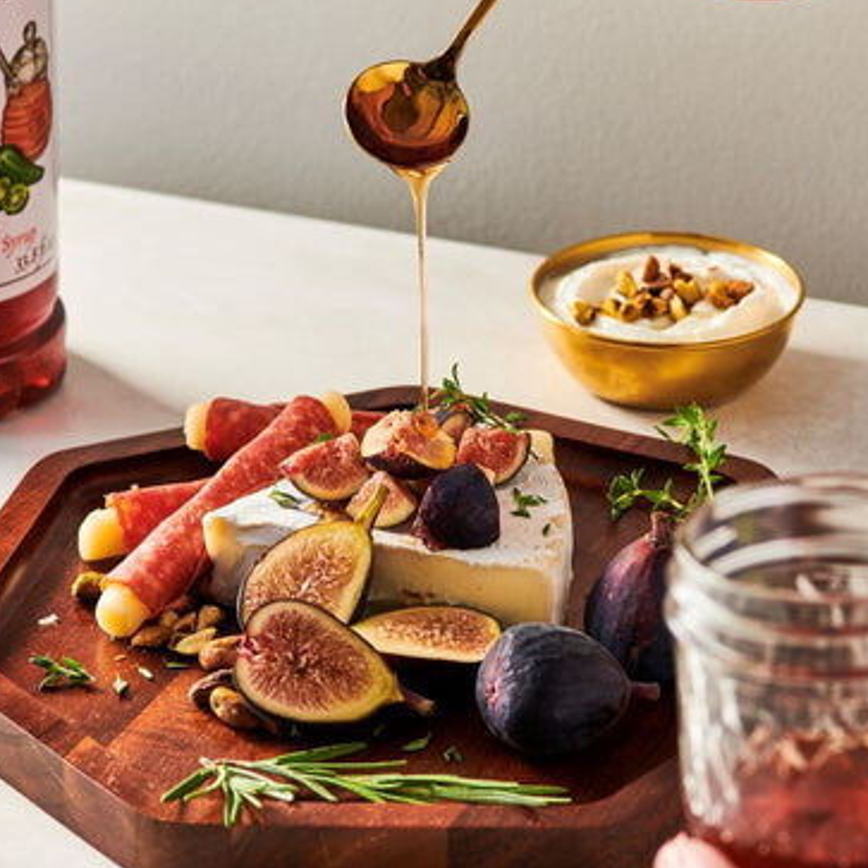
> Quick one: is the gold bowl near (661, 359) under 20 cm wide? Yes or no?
Yes
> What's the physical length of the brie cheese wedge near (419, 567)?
Approximately 10.7 cm
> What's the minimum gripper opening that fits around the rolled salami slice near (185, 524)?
Approximately 1.7 cm
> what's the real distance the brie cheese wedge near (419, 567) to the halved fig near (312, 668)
Approximately 6.3 cm
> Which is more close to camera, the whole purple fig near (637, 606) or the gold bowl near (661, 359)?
The whole purple fig
